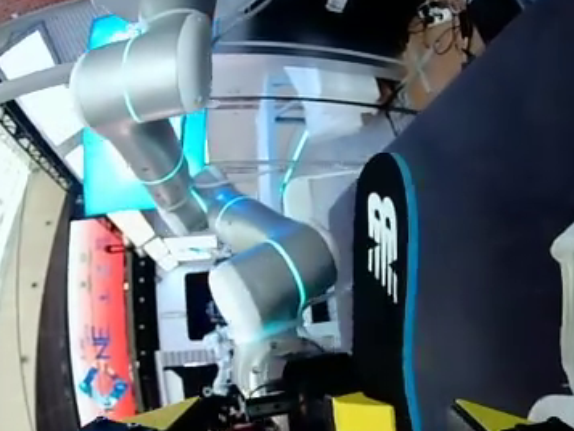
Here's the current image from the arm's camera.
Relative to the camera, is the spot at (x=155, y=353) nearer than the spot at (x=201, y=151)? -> no
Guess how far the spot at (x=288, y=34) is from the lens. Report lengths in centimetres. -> 174 cm
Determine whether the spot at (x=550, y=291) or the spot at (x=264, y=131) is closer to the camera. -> the spot at (x=550, y=291)
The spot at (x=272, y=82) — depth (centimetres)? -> 260 cm
